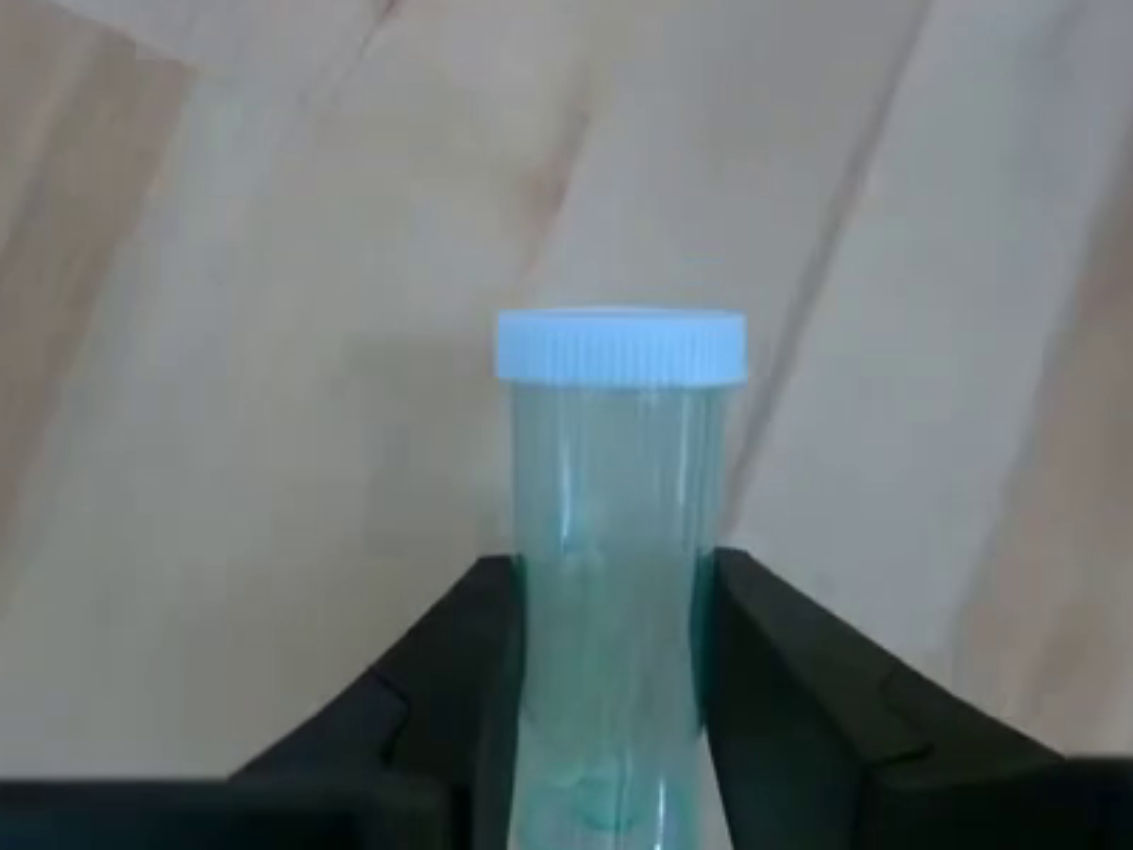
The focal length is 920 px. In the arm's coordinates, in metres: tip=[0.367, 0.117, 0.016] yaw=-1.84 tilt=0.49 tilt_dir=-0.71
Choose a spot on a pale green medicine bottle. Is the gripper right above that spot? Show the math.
Pale green medicine bottle: pixel (618, 604)
Where the gripper would land: (600, 591)
Error right in the picture ≈ -0.003 m
Error up in the picture ≈ -0.001 m
Picture right, in the arm's axes = (cos(yaw), sin(yaw)) = (cos(-1.84), sin(-1.84)) = (-0.266, -0.964)
Picture up, in the arm's axes = (-sin(yaw), cos(yaw)) = (0.964, -0.266)
Move = error right × picture right + error up × picture up = -0.003 × (-0.266, -0.964) + (-0.001) × (0.964, -0.266) = (0.000, 0.003) m
Goal = tip + move = (0.367, 0.117) + (0.000, 0.003) = (0.367, 0.120) m
Length of the move = √(0.000² + 0.003²) = 0.003 m
Lined up (within 0.02 m)? 0.003 < 0.02, so yes
